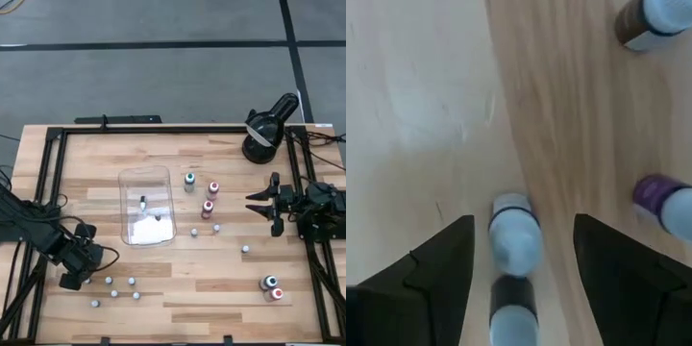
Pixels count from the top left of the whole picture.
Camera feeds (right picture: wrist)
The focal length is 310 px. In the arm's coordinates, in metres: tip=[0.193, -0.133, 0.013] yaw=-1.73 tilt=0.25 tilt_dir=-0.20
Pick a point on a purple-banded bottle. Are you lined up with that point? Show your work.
Purple-banded bottle: at (688, 211)
Spot straight below the gripper: (527, 230)
Gap right in the picture ≈ 0.050 m
Gap up in the picture ≈ 0.009 m
Picture right, in the arm's axes = (cos(yaw), sin(yaw)) = (cos(-1.73), sin(-1.73)) = (-0.159, -0.987)
Picture up, in the arm's axes = (-sin(yaw), cos(yaw)) = (0.987, -0.159)
Move = gap right * picture right + gap up * picture up = 0.050 * (-0.159, -0.987) + 0.009 * (0.987, -0.159) = (0.001, -0.051) m
Goal = tip + move = (0.193, -0.133) + (0.001, -0.051) = (0.194, -0.184) m
Distance to move = sqrt(0.001^2 + (-0.051)^2) = 0.051 m
Lined up (within 0.02 m)? 0.051 >= 0.02, so no
